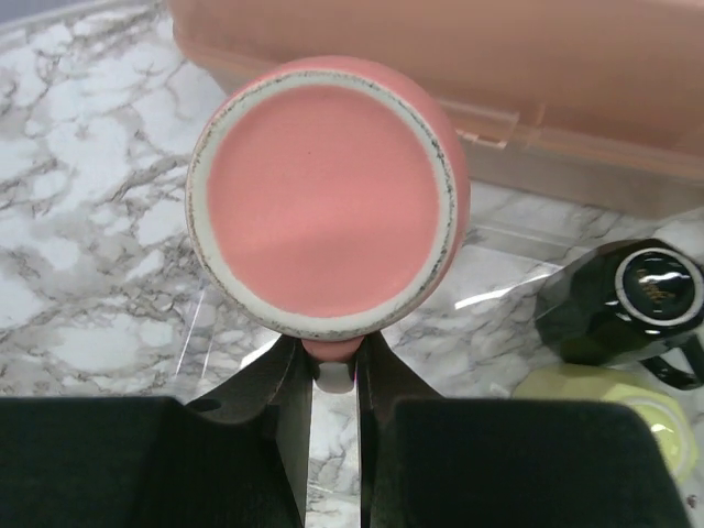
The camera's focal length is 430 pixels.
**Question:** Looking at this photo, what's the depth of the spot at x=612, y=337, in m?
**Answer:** 0.264 m

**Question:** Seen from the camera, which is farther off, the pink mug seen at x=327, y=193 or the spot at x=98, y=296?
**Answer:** the spot at x=98, y=296

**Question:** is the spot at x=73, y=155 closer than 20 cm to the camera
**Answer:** no

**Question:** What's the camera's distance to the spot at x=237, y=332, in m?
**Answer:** 0.375 m

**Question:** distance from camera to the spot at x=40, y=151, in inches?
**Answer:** 16.7 in

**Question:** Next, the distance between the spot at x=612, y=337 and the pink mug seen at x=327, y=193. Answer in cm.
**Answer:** 24.5 cm

